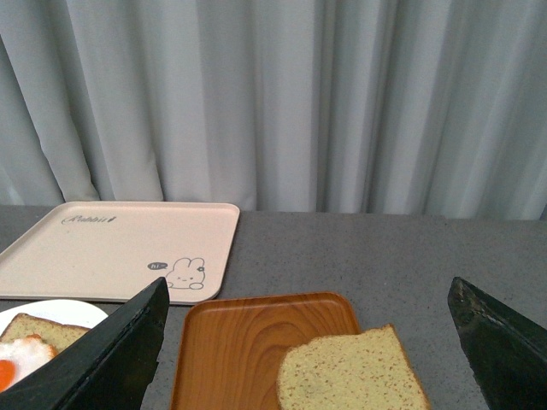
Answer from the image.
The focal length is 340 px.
The separation between the fingertips and the fried egg at x=26, y=354 measures 403 mm.
